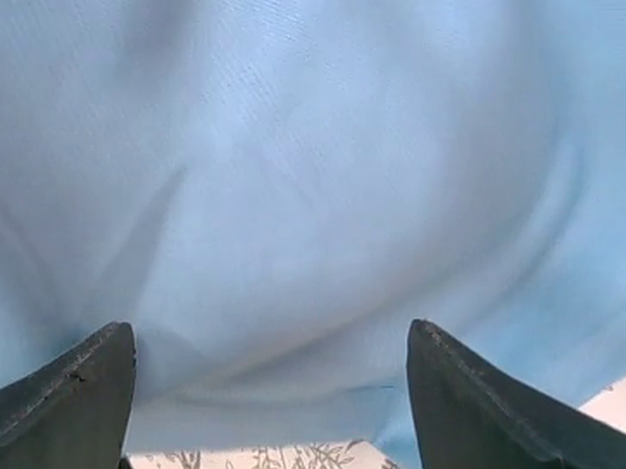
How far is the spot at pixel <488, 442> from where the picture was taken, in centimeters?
9.3cm
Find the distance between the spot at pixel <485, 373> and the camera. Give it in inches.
4.3in
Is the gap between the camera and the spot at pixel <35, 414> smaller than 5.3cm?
No
